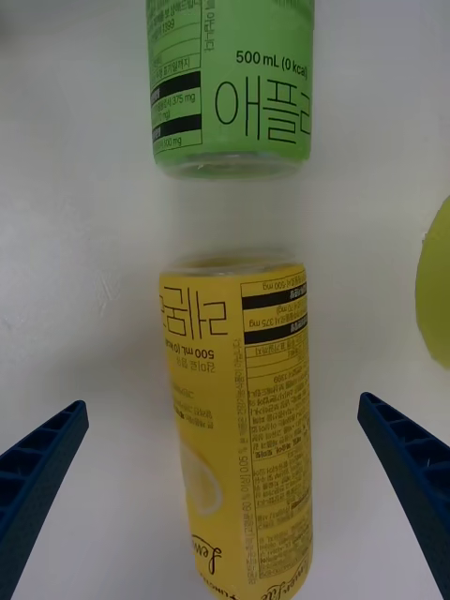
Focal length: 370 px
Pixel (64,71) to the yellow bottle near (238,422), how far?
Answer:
Around 163 mm, point to point.
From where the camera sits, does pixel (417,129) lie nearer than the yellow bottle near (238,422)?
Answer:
nope
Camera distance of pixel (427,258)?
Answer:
It's 226 mm away.
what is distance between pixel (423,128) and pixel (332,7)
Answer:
Around 84 mm.
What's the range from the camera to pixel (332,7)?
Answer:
The camera is 184 mm from pixel (332,7).
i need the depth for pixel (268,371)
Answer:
140 mm, roughly.
